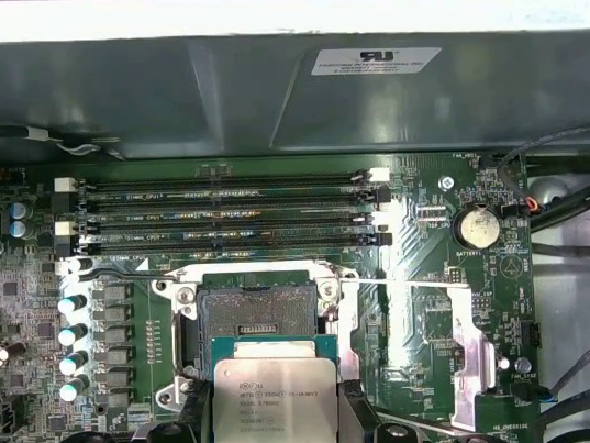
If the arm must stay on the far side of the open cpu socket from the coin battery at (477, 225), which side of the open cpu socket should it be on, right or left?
left
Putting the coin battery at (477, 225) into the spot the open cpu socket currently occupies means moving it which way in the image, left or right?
left
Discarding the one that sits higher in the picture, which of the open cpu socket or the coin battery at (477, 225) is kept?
the open cpu socket
